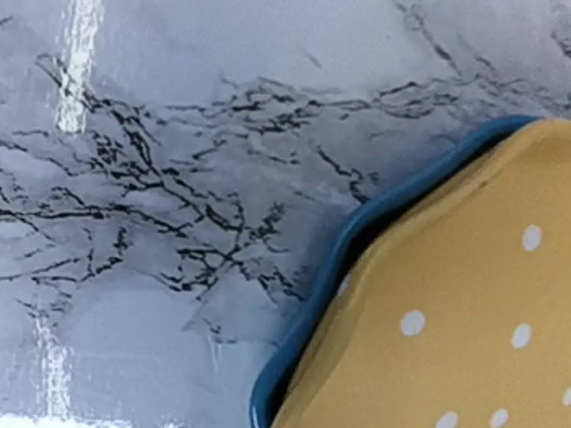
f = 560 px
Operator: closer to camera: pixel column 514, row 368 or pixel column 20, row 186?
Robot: pixel column 20, row 186
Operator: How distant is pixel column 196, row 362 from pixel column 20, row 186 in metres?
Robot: 0.071m
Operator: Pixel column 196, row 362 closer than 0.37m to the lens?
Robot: yes
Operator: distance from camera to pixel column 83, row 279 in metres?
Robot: 0.146m
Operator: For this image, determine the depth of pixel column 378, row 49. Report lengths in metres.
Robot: 0.158m
